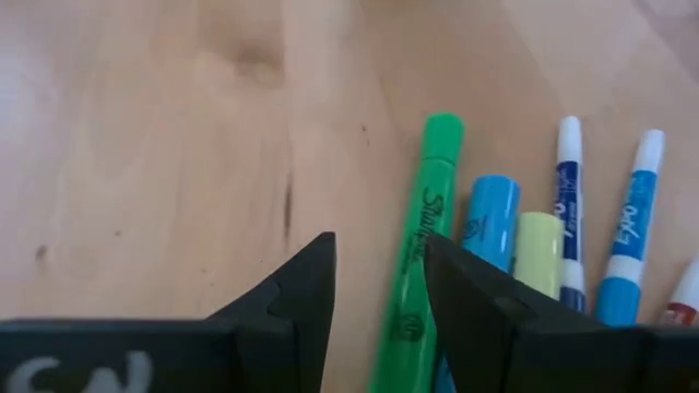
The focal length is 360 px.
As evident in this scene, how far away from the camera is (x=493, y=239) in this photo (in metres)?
0.129

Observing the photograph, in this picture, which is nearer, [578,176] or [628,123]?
[578,176]

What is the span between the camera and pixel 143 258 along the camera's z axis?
0.425 ft

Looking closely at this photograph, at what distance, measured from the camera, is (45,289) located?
121 mm

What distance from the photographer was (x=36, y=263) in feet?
0.410

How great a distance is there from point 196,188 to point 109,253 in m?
0.039

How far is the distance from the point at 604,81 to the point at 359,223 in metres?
0.171

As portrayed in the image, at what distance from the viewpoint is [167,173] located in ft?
0.484

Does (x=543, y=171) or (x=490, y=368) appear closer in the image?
(x=490, y=368)

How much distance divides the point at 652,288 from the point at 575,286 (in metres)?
0.042

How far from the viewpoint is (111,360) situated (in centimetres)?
3.5

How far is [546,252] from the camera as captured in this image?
131mm

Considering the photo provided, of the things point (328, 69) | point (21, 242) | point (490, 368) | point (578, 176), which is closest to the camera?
point (490, 368)

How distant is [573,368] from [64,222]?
0.164 metres

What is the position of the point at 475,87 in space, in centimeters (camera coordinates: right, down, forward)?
(6.7, -5.9, 18.9)

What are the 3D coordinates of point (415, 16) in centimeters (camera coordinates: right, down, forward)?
(4.0, -11.0, 21.4)

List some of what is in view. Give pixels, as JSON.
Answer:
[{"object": "green marker", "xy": [421, 236]}]

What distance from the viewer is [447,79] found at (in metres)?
0.190
